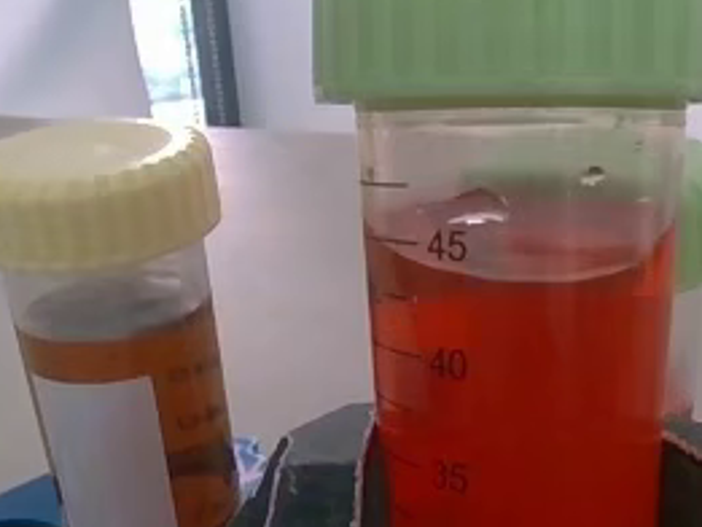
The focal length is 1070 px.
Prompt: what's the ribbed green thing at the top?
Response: a screw cap on a tube

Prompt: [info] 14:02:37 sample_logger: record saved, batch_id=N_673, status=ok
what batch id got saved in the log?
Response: N_673

Prompt: Pixel (590, 49): more than 4 centimetres from the lens or not? (Y/N)
Response: Y

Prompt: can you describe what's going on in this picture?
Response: two clear screw-cap tubes of liquid stand close to the camera, with dark gripper fingers around the nearer one on the right. the other tube has a white label on its side. behind them is a pale surface and a bright gap in the background.

Prompt: Tell me how far it is between pixel (590, 49) and the red tube at (517, 488). Give it in centimeters. Roughly is fine.
Response: 3 centimetres

Prompt: distance from camera to the red tube at (517, 488) in centimeters? Roughly is fine.
Response: 8 centimetres

Prompt: So how far away from us is pixel (646, 423) in this picture in centimeters? Roughly is fine.
Response: 8 centimetres

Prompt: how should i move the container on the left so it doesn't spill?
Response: keep it upright, move slowly

